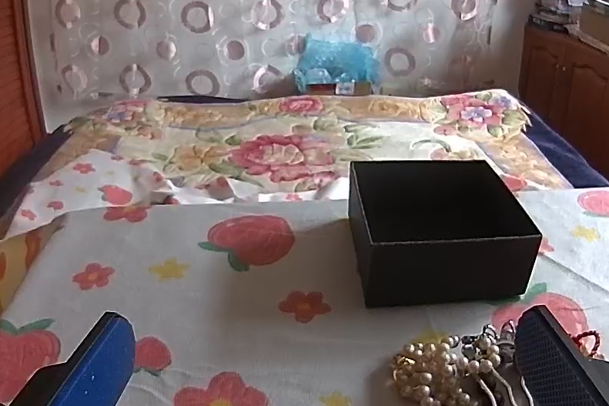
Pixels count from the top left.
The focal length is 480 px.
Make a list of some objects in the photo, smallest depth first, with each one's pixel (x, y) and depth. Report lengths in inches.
- black open box: [423, 232]; 16.3 in
- blue plastic bag: [321, 61]; 85.0 in

